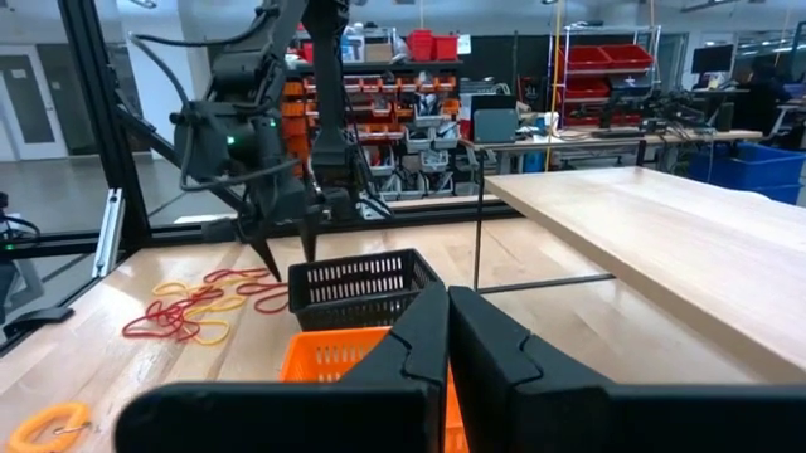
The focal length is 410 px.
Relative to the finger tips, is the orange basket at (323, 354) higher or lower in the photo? Lower
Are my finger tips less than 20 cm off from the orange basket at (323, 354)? No
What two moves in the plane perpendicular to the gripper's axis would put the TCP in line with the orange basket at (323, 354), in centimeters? left: 8.0, then down: 16.1
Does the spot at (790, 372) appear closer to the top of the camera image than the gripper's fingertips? No
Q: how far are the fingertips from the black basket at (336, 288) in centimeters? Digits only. 40.0
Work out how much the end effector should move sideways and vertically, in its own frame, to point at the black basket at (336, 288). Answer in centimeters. left: 9.5, then down: 18.7
